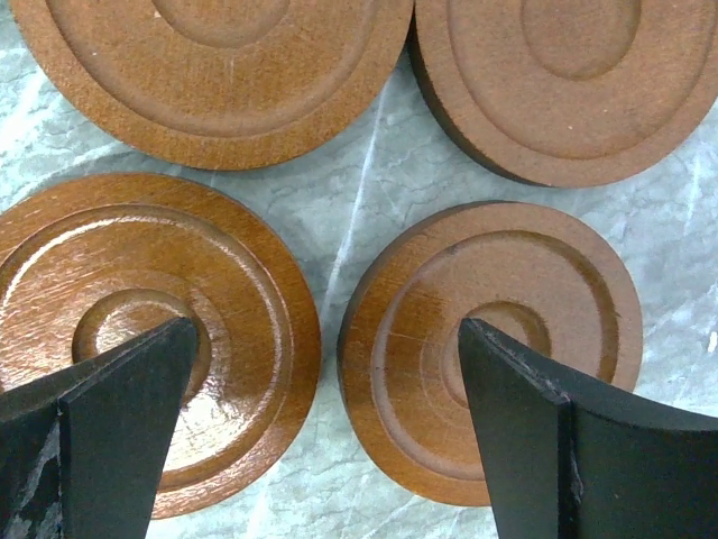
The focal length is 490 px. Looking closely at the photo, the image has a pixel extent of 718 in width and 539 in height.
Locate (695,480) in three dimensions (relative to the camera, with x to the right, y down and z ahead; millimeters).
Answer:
(36, 22, 52)

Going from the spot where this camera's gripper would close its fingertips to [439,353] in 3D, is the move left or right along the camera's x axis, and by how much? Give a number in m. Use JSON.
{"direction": "right", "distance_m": 0.037}

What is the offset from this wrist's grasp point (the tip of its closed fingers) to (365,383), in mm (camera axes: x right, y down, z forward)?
(12, 19, 11)

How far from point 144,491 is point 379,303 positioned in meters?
0.08

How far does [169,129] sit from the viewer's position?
0.13 meters

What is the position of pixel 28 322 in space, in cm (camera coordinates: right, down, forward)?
(-9.6, 1.6, 13.8)

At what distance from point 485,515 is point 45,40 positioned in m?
0.21

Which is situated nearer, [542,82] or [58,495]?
[58,495]

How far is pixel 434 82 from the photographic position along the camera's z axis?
0.14m

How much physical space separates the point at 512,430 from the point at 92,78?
138 mm

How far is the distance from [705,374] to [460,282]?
0.390ft

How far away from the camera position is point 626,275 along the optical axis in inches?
6.71

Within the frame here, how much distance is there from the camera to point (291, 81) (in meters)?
0.14

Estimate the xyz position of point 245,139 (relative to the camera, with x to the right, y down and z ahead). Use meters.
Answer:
(-0.033, -0.037, 0.138)

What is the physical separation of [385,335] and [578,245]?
0.07 m

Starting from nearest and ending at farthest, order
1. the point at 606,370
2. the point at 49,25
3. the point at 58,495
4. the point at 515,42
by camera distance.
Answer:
the point at 58,495, the point at 49,25, the point at 515,42, the point at 606,370

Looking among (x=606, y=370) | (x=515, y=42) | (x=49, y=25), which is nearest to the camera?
(x=49, y=25)

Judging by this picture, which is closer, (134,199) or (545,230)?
(134,199)

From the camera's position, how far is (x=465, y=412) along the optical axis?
172 mm

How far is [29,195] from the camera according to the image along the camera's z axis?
0.14 metres

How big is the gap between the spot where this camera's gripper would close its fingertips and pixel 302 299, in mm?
12

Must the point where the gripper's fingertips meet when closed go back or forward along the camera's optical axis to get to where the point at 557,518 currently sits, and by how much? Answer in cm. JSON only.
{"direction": "back", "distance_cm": 6.6}

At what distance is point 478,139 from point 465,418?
9.4cm

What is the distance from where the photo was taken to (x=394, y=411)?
0.540ft

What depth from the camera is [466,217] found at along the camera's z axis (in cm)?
15.6

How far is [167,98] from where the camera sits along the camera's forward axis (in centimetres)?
13.4
